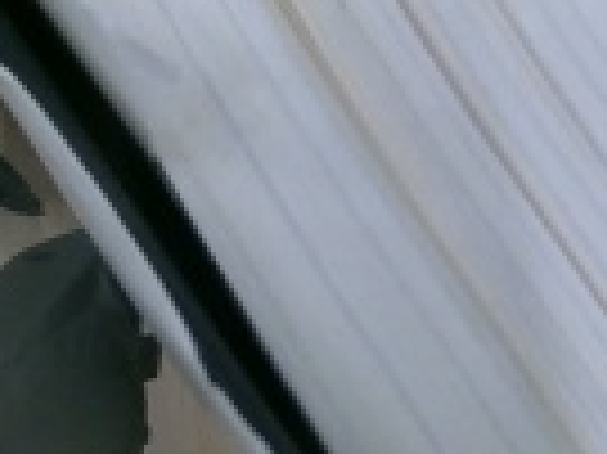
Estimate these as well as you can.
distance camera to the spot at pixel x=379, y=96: 8.3 centimetres
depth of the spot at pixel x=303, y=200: 8.4 centimetres
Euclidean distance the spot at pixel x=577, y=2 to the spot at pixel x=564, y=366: 3.1 centimetres
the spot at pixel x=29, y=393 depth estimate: 7.5 centimetres
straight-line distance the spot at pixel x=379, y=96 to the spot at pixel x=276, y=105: 0.9 centimetres
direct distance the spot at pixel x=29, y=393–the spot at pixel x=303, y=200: 2.7 centimetres
